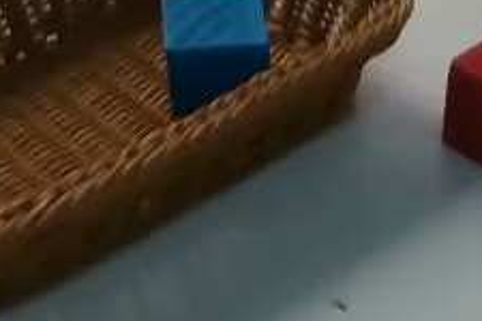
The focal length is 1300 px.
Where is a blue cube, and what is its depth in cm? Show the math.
Pixel: (215, 26)
Edge pixels: (165, 54), (269, 40)
Span in the image = √((269 - 165)² + (54 - 40)²) = 105 px
Real span ≈ 5.0 cm
Depth = focal length · real span / span in the image = 1300 · 5.0 / 105 = 61.9 cm
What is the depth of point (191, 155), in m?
0.595
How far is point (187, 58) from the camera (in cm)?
61.9
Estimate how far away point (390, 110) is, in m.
0.692
